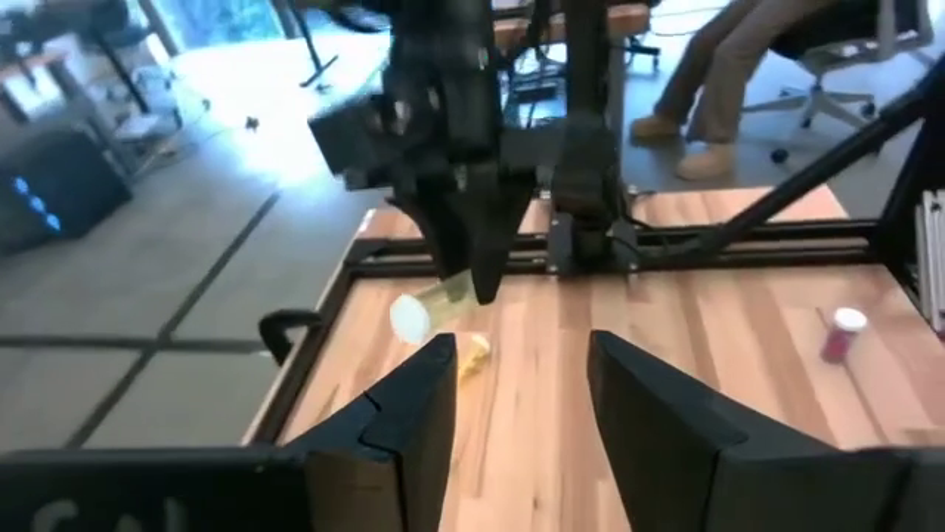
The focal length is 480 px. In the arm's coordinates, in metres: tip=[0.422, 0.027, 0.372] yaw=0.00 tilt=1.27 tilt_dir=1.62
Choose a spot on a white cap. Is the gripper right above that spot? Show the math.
White cap: at (408, 311)
Where the gripper would land: below the picture
Error right in the picture ≈ -0.059 m
Error up in the picture ≈ 0.111 m
Picture right, in the arm's axes = (cos(yaw), sin(yaw)) = (cos(0.00), sin(0.00)) = (1.000, 0.000)
Picture up, in the arm's axes = (-sin(yaw), cos(yaw)) = (0.000, 1.000)
Move = error right · picture right + error up · picture up = -0.059 · (1.000, 0.000) + 0.111 · (0.000, 1.000) = (-0.059, 0.111) m
New position = tip + move = (0.422, 0.027) + (-0.059, 0.111) = (0.363, 0.138) m
Length of the move = √((-0.059)² + 0.111²) = 0.126 m
Lined up (within 0.02 m)? 0.126 ≥ 0.02, so no
